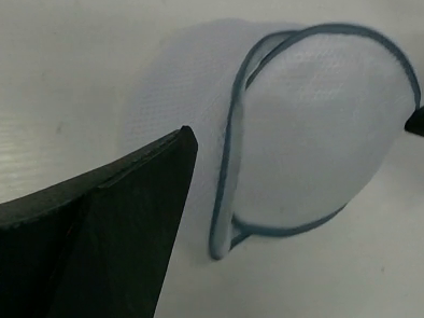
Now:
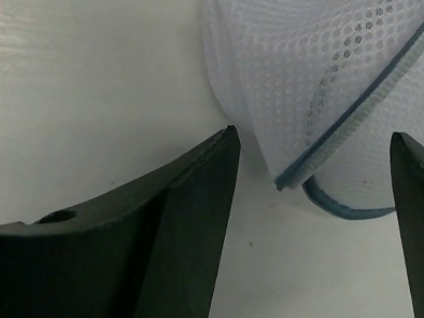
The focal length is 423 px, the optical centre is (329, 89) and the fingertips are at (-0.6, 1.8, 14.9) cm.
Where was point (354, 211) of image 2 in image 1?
[296, 228]
